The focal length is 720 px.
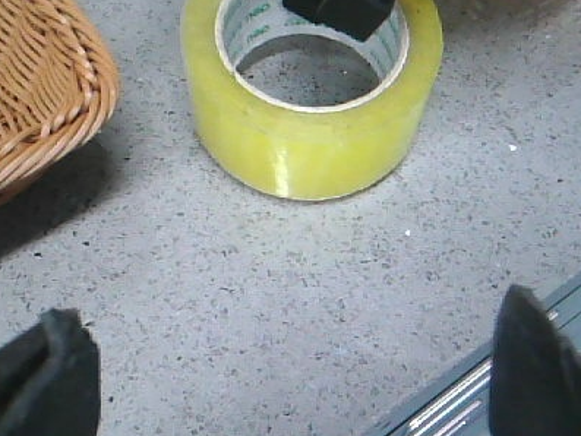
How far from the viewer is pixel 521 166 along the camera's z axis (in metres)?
0.343

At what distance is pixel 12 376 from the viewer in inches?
3.58

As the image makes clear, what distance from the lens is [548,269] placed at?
31.5 cm

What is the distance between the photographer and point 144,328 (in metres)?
0.295

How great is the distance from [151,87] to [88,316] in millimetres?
124

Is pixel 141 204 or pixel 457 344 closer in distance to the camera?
pixel 457 344

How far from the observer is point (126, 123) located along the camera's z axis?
1.140 ft

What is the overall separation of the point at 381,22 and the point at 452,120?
0.118 metres

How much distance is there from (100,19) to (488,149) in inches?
8.35

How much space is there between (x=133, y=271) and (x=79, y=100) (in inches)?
3.05

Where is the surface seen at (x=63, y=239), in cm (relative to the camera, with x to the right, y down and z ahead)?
(-9.8, 0.9, 31.4)

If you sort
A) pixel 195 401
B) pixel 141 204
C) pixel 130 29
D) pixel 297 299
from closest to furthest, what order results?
pixel 195 401 → pixel 297 299 → pixel 141 204 → pixel 130 29

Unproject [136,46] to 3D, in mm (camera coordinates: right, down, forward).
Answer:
(-79, -89, 374)

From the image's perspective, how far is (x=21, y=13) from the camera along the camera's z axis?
0.312m

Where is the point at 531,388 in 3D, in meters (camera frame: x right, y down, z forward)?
(0.035, 0.025, 0.104)

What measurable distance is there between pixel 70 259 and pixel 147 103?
3.54 inches

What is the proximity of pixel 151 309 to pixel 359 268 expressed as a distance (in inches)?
3.53

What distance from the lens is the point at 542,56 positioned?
0.381 meters

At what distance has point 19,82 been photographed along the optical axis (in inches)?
12.81

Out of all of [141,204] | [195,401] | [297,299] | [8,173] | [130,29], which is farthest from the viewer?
[130,29]

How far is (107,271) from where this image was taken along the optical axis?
307 mm

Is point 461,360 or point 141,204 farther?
point 141,204

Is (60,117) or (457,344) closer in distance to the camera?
(60,117)
